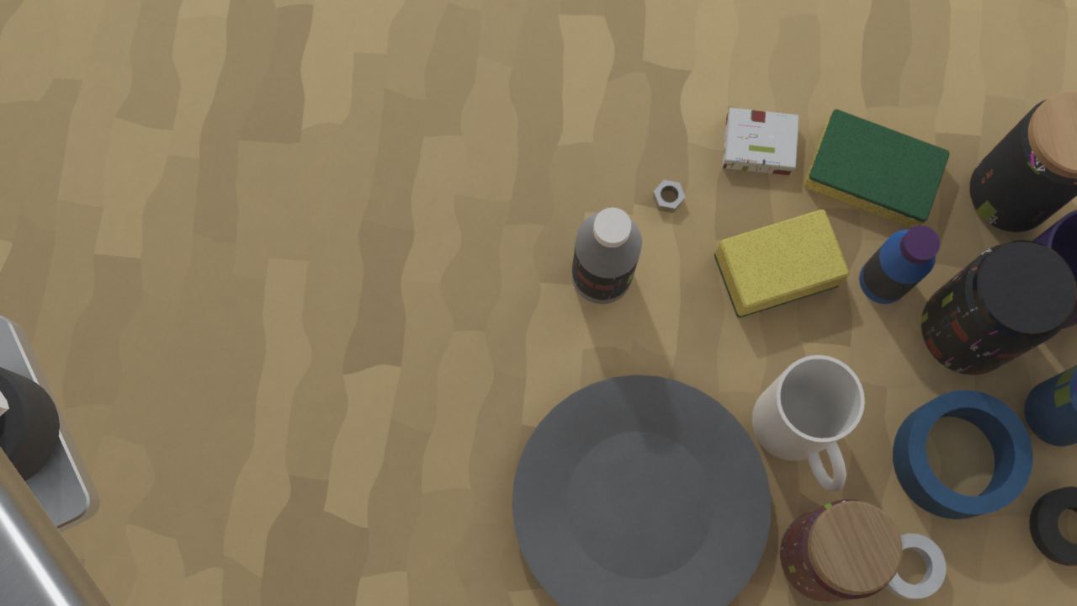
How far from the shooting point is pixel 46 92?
1207 millimetres

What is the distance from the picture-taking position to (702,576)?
1090 mm

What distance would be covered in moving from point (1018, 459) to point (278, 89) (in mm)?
749

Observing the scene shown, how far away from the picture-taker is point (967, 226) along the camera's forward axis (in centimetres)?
118.4

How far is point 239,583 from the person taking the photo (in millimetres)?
1094

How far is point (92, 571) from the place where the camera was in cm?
109.5

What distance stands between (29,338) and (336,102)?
0.354 meters

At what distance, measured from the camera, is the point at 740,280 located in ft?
3.694

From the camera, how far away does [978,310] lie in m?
1.029

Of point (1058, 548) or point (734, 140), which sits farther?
point (734, 140)

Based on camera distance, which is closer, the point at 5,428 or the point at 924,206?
the point at 5,428

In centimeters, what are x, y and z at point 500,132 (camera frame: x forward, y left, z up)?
(120.2, 3.6, 16.1)

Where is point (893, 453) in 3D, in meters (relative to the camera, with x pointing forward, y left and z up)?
(1.127, -0.315, -0.133)

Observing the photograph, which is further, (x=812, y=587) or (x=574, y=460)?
(x=574, y=460)

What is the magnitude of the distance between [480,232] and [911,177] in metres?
0.400

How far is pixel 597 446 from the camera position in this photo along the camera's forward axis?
1.123 meters

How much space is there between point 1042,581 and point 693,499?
1.014ft
